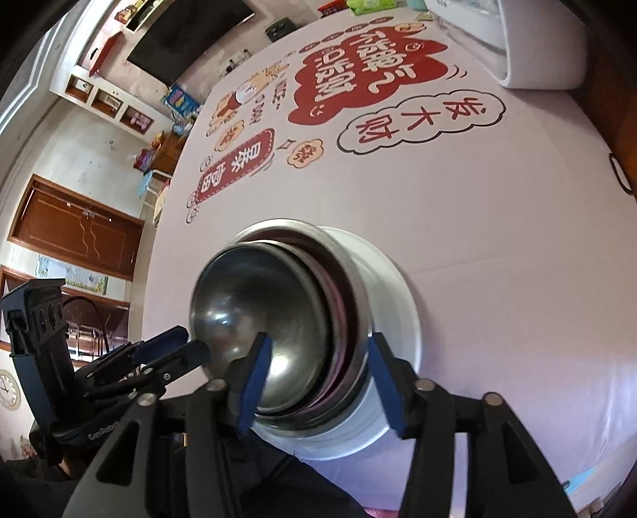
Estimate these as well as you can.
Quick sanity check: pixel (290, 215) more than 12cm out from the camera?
yes
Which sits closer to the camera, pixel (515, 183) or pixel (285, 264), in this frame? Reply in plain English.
Pixel (285, 264) is in front.
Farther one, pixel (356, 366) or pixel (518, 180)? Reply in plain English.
Pixel (518, 180) lies farther out.
